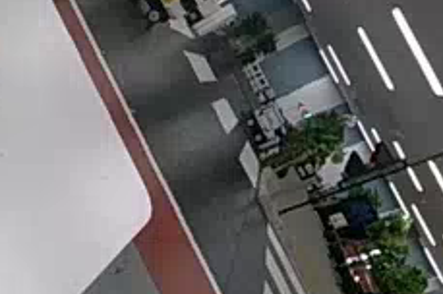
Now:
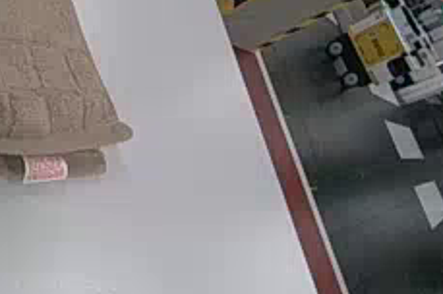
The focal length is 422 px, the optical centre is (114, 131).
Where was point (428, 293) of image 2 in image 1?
[228, 184]
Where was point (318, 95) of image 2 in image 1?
[128, 34]
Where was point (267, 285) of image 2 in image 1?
[73, 112]
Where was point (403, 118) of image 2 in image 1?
[198, 49]
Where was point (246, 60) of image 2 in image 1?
[62, 4]
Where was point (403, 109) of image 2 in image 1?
[197, 41]
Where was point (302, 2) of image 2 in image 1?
out of view
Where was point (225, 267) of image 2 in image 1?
[39, 96]
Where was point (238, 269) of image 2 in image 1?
[50, 99]
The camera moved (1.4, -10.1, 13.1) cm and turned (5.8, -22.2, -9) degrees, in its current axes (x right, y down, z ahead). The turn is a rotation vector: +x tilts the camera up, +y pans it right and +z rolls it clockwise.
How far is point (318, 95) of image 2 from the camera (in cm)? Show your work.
Same point in image 1: (128, 34)
Lens distortion: small
Corrected for the turn = (128, 34) rotated by (-5.8, 22.2, 9) degrees = (314, 88)
Parallax in y = 88 - 95 = -7 px, too small to triangulate
Estimated depth ≈ 396.2 cm
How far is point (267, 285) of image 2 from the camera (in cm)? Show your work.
Same point in image 1: (73, 112)
Lens distortion: small
Corrected for the turn = (73, 112) rotated by (-5.8, 22.2, 9) degrees = (240, 162)
Parallax in y = 162 - 285 = -123 px
Pixels from centre = 162 - 131 = 31 px
Depth = (focal length × move down - pixels from centre × move ahead) / parallax = (422 × (-10.1) - 31 × 13.1) / (-123) = (-4262.2 - 406.1) / (-123) = -4668.3 / (-123) = 38.0 cm
